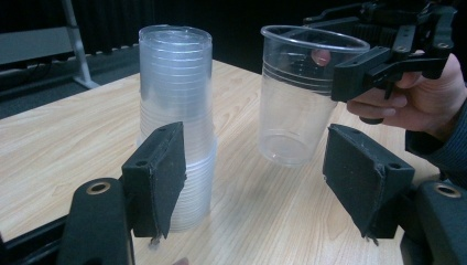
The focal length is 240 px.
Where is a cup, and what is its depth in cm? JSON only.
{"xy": [304, 51], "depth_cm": 14.5}
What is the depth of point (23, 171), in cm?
28.3
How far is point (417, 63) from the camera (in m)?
0.147
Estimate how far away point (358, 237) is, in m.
0.261
